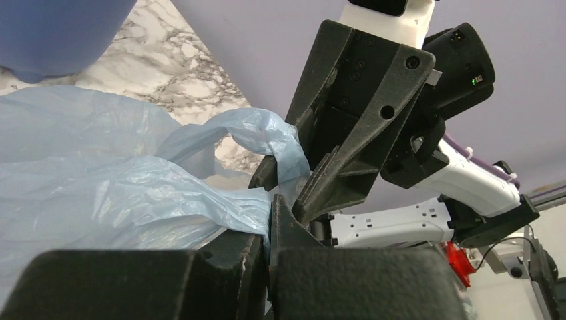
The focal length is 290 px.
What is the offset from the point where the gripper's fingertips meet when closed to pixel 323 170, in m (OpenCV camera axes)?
(0.027, -0.015, 0.002)

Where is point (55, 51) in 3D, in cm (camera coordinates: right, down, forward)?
(-30.6, -14.8, 37.9)

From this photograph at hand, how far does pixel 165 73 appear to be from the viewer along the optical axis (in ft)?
2.031

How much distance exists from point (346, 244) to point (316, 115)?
36.1 cm

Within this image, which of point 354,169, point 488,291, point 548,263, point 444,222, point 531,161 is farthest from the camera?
point 488,291

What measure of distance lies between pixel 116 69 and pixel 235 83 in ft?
1.078

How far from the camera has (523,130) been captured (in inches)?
22.88

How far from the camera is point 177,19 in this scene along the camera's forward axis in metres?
0.740

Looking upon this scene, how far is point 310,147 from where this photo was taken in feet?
0.668

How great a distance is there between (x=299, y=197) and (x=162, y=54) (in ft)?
2.050

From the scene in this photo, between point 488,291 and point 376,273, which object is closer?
point 376,273

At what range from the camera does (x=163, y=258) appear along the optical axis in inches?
1.32

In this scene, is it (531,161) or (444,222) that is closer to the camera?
(444,222)

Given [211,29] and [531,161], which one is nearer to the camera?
[531,161]

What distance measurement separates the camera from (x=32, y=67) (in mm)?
391

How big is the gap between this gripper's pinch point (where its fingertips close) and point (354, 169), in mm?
55

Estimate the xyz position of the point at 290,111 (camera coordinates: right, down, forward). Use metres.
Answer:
(0.002, -0.031, 0.171)

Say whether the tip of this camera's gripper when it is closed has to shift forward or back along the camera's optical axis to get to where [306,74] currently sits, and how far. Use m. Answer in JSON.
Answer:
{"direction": "forward", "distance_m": 0.030}

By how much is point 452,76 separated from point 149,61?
0.579 metres

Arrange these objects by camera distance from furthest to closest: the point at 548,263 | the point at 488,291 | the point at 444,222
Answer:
the point at 488,291 > the point at 548,263 > the point at 444,222

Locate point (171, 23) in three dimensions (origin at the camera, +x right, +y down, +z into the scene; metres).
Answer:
(-0.286, -0.351, 0.716)

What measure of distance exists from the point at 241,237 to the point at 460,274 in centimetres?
154.3

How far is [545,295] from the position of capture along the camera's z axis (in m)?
0.546

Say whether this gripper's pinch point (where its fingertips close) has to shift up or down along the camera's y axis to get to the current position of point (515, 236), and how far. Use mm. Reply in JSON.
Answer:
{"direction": "down", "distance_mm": 163}

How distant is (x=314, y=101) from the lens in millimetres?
174

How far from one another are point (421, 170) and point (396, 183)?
28 mm

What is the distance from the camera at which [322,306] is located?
1.19 inches
